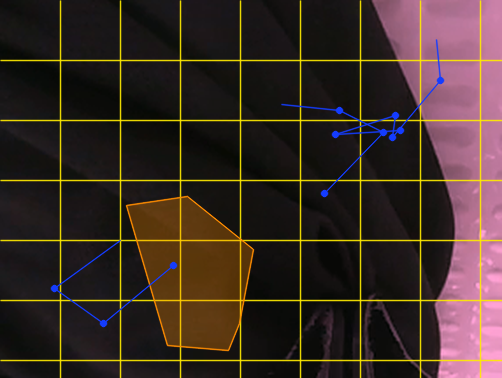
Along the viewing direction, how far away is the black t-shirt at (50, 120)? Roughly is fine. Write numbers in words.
Five inches.
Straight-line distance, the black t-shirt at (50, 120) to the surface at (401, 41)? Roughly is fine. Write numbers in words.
Three inches.
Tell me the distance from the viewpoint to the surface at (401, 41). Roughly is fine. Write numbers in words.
Five inches.
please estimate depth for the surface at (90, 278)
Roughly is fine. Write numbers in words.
Six inches.
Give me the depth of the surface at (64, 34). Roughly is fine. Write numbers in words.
Five inches.
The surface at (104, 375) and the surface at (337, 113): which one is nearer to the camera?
The surface at (337, 113).
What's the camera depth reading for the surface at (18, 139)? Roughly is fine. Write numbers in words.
Six inches.
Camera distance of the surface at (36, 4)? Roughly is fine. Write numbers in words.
Five inches.
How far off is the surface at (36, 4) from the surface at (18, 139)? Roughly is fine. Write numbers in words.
One inch.
